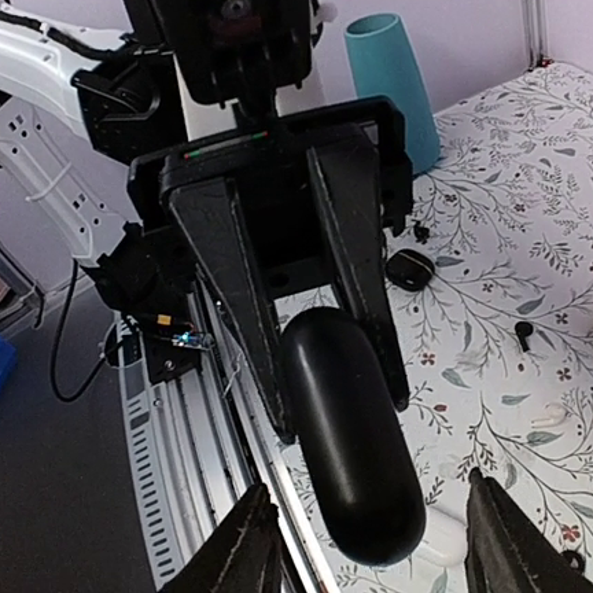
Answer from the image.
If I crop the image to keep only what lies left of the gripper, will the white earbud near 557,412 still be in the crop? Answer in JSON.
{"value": "no"}
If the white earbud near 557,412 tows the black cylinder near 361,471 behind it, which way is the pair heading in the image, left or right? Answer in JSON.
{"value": "right"}
